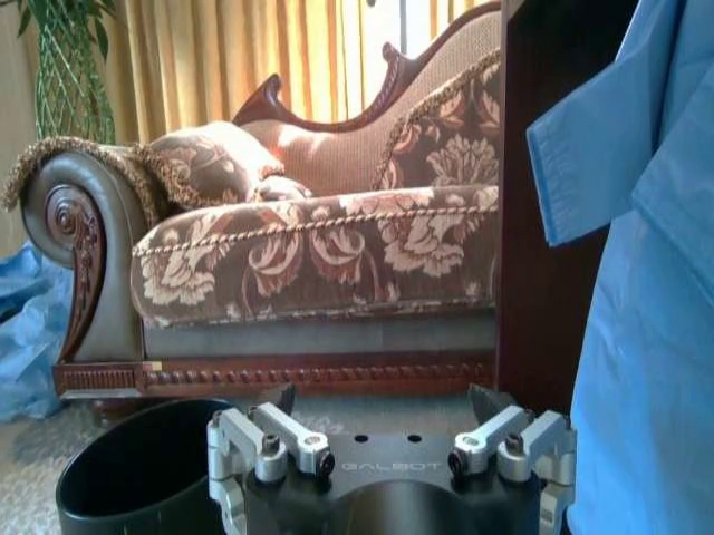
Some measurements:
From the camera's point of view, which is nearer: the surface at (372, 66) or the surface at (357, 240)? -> surface at (357, 240)
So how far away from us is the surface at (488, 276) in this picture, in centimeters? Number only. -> 83.9
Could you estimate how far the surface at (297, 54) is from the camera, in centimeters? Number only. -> 238.8
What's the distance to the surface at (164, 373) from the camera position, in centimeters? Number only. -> 100.6
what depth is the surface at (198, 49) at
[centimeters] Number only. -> 244.8
